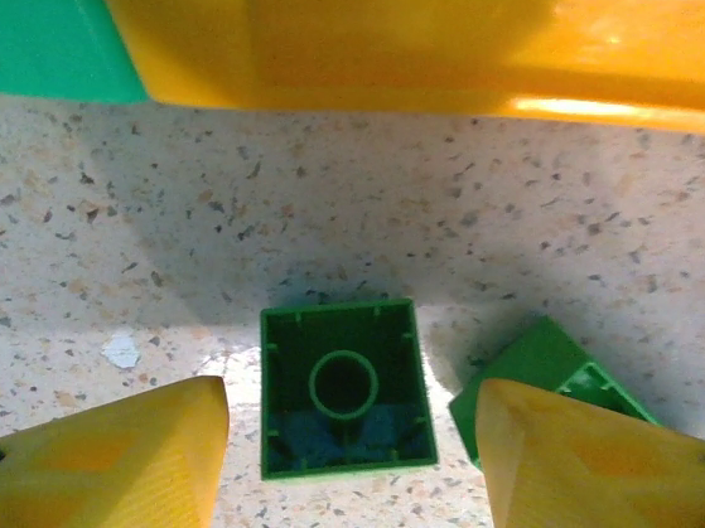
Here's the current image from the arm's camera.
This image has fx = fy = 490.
<question>What move do the gripper fingers need, in their own frame, to reach the green bin @ column 10, row 24? Answer in a sentence.</question>
<answer>Travel 4.0 centimeters to the left, 6.8 centimeters up and 0.7 centimeters back.</answer>
<question>quick check: the oblong green brick @ column 540, row 371 left or right of the tool tip
Answer in a sentence.</question>
<answer>Pretty sure it's right.</answer>
<question>To point the jaws dead-on at the orange bin @ column 445, row 24, how much should they move horizontally and vertically in the gripper's own frame? Answer in a sentence.</question>
<answer>It needs 1.1 centimeters to the right and 6.8 centimeters up.</answer>
<question>how far to the green square brick @ column 344, row 390 from the fingertips
Tell me briefly.</question>
<answer>About 0.6 centimeters from the green square brick @ column 344, row 390.</answer>
<question>What is the forward (approach-axis) distance from the jaw tips to the oblong green brick @ column 540, row 371? Tell me briefly.</question>
<answer>Roughly 0.9 centimeters ahead of the tips.</answer>
